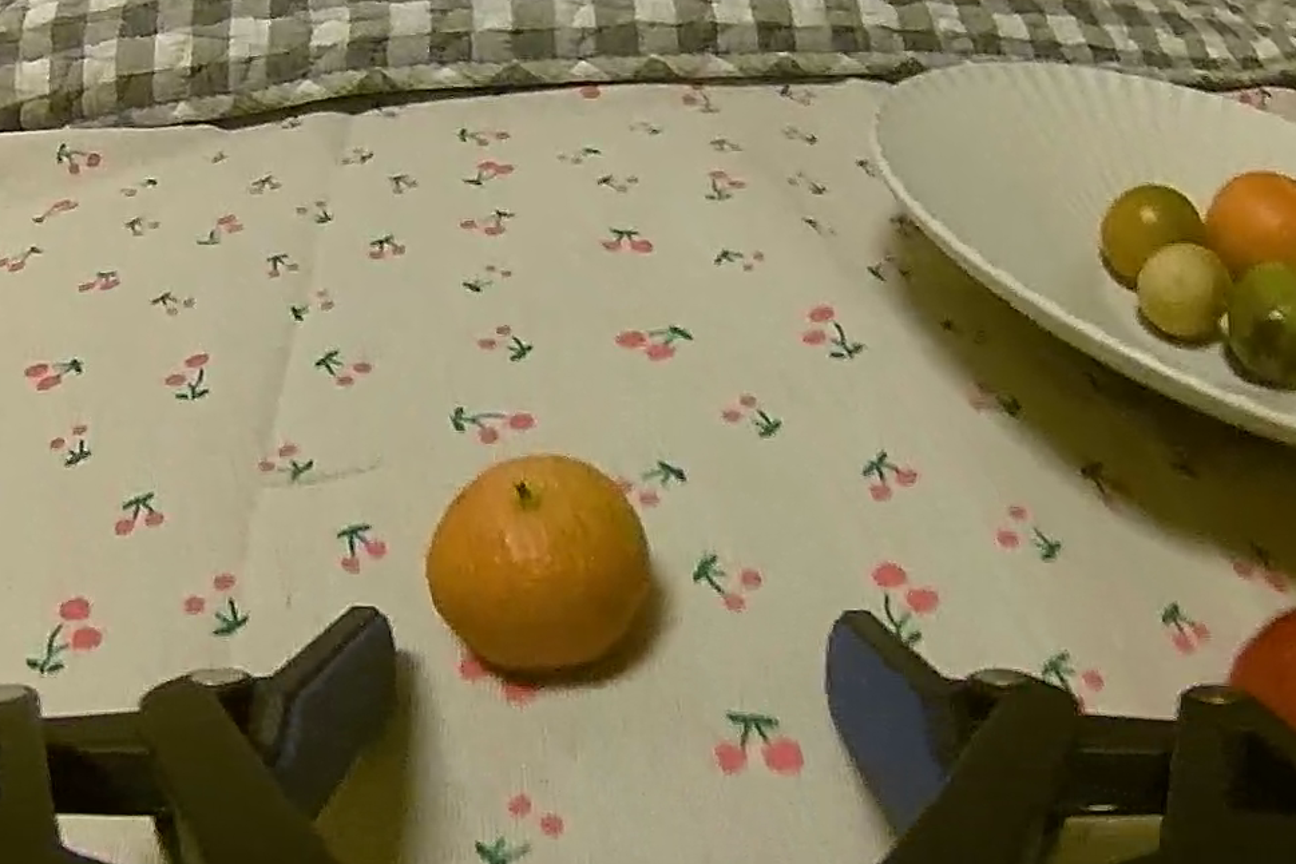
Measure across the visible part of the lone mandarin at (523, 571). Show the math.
True size ~ 3.5 cm
Edges: (429, 591), (648, 545)
Apparent size = sqrt((648 - 429)**2 + (591 - 545)**2) = 224 px
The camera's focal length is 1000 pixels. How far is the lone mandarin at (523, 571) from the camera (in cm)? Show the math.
Depth = focal length * true size / apparent size = 1000 * 3.5 / 224 = 15.6 cm
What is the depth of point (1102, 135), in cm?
29.0
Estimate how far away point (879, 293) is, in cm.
24.7
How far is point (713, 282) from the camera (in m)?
0.25
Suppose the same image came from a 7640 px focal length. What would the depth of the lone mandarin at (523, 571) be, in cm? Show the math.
Depth = focal length * true size / apparent size = 7640 * 3.5 / 224 = 119.4 cm
